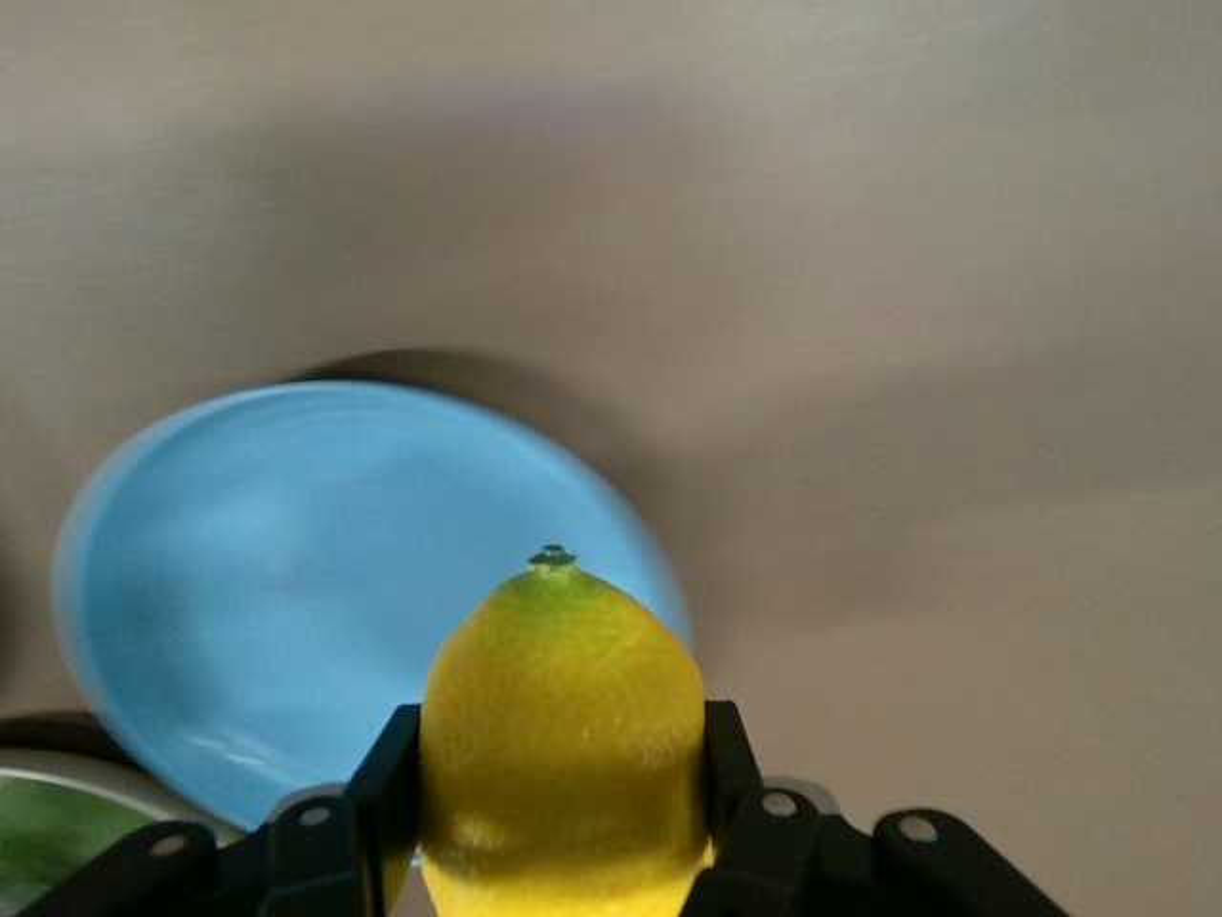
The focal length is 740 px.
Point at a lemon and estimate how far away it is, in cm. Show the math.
Pixel: (562, 711)
Edges: (421, 731), (701, 731)
Apparent size = 701 - 421 = 280 px
Actual size ≈ 5.0 cm
Depth = focal length * actual size / apparent size = 740 * 5.0 / 280 = 13.2 cm
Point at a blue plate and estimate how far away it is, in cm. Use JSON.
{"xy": [273, 558], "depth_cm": 24.6}
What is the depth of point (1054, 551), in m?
0.25
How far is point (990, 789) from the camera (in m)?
0.30
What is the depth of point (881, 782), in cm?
29.7
